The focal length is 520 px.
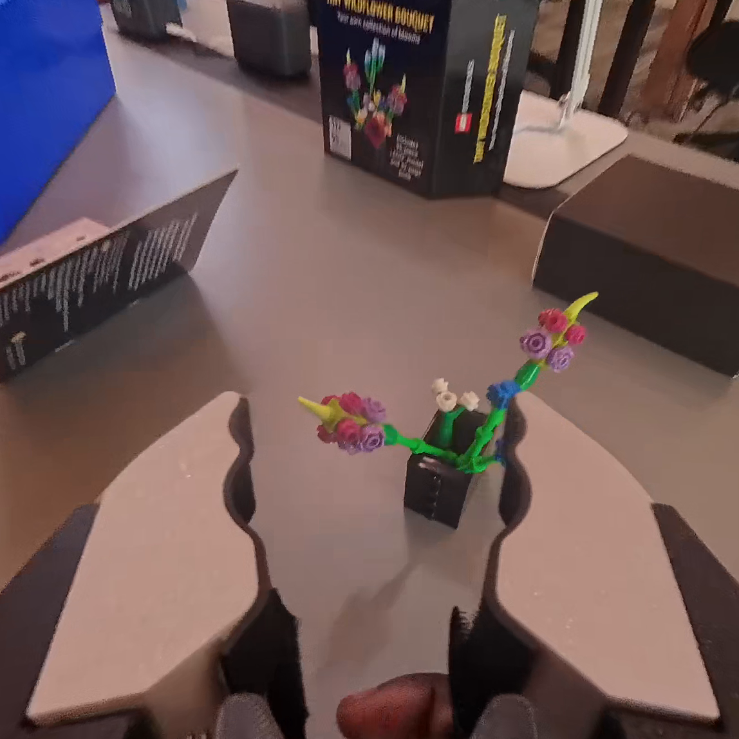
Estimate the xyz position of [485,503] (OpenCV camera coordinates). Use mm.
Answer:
(49, 58, 209)

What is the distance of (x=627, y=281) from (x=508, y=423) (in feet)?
0.635

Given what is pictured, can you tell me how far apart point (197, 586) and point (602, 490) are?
0.070 meters

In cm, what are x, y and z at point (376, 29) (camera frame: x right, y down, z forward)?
(0.6, -21.1, 35.7)

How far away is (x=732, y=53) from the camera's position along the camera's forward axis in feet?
5.015

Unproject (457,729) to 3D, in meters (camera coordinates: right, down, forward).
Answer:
(0.028, 0.114, 0.149)

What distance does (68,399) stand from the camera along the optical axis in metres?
0.252

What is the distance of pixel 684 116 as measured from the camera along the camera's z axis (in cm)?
238.8

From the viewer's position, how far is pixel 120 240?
0.220m

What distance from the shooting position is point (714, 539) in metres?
0.196

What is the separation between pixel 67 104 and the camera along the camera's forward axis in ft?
1.439

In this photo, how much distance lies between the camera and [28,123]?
0.380 m

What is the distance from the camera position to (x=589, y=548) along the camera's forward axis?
3.07 inches

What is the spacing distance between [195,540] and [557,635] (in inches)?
2.19

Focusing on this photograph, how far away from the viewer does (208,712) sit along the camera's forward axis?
0.064 meters
